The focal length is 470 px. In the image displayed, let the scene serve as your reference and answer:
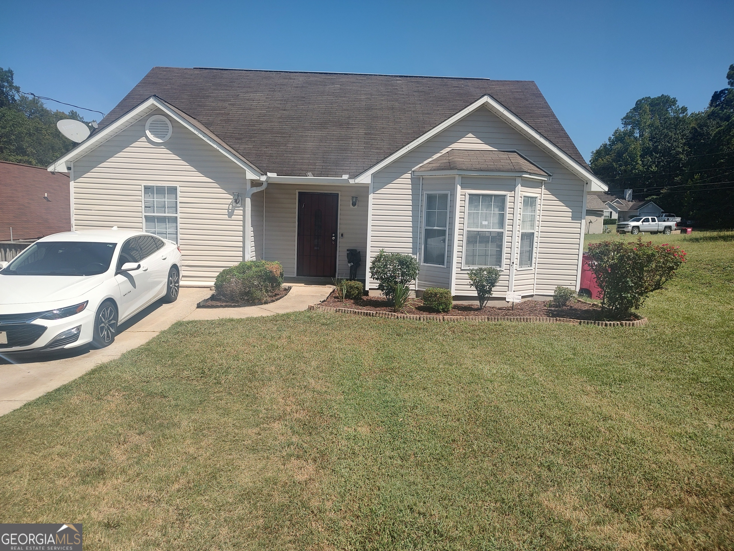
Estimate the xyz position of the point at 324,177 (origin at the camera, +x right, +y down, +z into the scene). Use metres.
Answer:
(-1.10, -2.53, 12.13)

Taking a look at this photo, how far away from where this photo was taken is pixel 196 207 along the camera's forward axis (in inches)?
458

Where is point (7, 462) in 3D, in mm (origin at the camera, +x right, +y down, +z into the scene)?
(-3077, 1600, 4035)

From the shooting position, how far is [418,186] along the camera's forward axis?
432 inches

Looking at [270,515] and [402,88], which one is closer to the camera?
[270,515]

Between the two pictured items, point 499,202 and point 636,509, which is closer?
point 636,509

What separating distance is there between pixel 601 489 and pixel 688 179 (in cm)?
6771

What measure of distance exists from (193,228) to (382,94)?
27.4ft

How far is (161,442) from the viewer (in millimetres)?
4457

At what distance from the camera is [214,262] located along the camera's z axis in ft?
38.9

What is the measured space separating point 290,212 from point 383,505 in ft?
34.9

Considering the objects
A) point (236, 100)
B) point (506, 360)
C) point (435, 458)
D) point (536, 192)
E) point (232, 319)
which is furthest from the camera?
point (236, 100)

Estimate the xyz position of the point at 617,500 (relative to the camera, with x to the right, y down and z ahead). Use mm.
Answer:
(1987, 1784, 3736)

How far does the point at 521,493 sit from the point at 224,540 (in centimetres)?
229

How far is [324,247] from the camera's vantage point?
1355 cm

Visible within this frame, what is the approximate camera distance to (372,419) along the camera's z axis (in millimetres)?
5008

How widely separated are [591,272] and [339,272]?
259 inches

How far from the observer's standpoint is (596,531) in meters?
3.40

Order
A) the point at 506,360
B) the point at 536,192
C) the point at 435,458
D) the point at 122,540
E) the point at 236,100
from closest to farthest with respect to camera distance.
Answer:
the point at 122,540 → the point at 435,458 → the point at 506,360 → the point at 536,192 → the point at 236,100

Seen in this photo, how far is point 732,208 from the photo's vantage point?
49.0m

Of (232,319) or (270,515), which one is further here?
(232,319)

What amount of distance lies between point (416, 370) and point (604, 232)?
56.5 metres

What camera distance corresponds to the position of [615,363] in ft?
22.8
